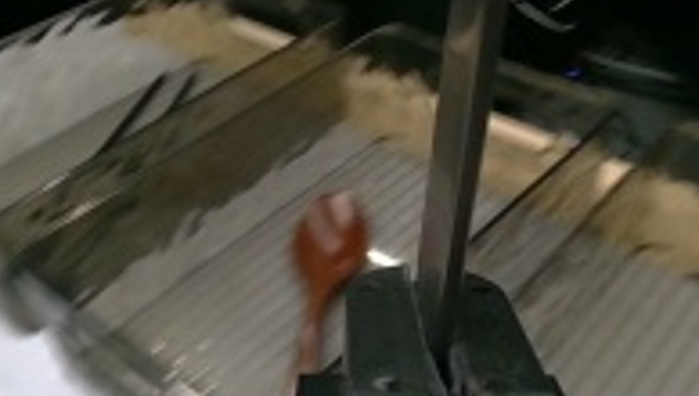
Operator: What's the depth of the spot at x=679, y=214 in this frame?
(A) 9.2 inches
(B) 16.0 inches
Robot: (B)
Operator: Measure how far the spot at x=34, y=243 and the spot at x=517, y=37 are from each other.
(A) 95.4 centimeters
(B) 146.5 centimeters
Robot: (B)
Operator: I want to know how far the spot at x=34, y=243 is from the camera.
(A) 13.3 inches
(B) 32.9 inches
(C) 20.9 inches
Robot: (A)
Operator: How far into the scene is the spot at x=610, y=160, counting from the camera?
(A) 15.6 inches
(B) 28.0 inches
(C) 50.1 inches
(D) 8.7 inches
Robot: (A)
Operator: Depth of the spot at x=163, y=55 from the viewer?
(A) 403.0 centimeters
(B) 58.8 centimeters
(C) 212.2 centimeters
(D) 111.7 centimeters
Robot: (B)
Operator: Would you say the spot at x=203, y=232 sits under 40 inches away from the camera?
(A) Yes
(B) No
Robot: (A)
